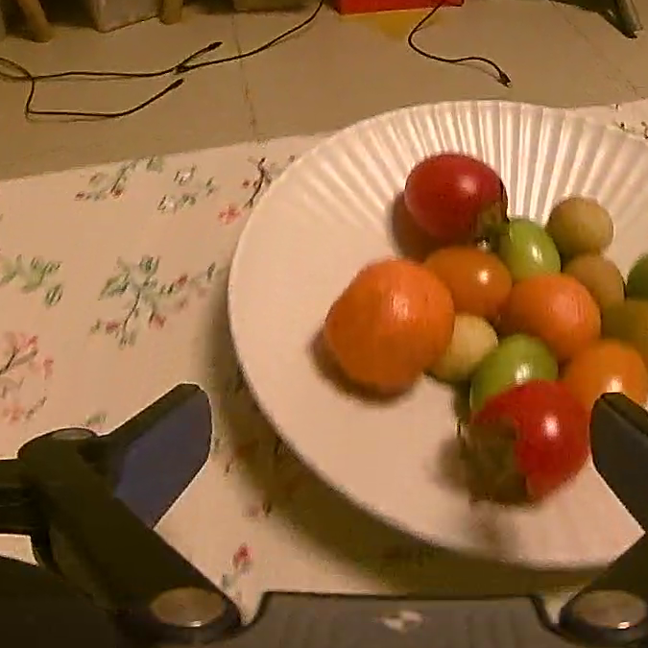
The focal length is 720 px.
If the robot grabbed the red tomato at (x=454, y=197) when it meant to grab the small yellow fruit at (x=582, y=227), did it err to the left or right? left
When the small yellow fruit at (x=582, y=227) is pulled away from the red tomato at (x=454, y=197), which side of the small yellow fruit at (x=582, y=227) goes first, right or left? right
